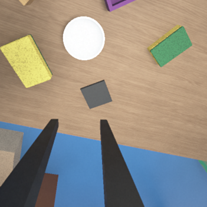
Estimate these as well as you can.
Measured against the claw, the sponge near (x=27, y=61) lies left.
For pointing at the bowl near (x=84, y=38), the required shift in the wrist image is up.
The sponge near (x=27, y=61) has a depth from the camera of 40.4 cm.
